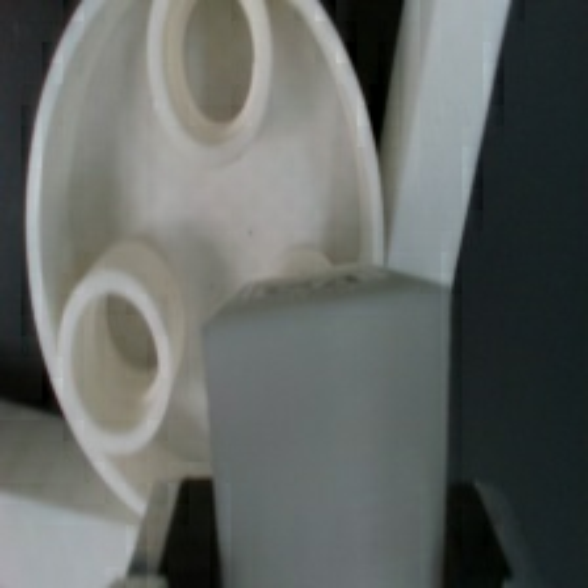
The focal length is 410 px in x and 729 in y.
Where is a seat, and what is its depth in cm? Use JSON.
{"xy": [290, 198], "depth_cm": 14.1}
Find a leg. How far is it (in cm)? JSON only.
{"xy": [329, 395], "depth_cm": 6.8}
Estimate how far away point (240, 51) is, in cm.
13.4
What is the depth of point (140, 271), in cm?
12.9
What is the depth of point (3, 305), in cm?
14.8
